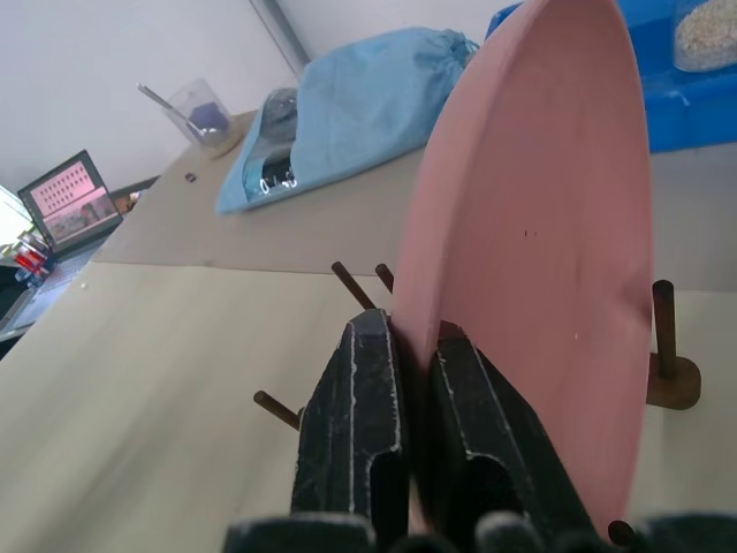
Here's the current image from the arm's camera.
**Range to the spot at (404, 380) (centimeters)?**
About 7.6 centimeters

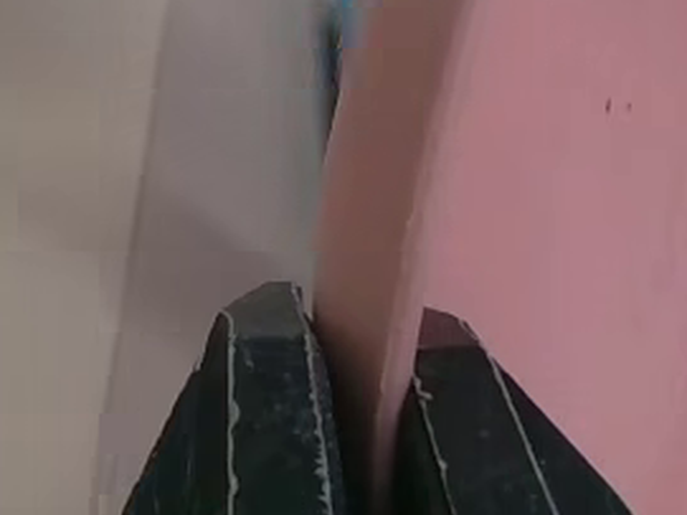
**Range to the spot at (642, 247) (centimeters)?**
About 16.9 centimeters

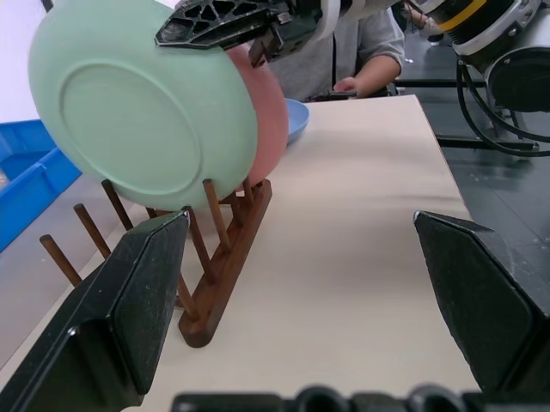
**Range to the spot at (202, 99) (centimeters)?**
About 22.6 centimeters

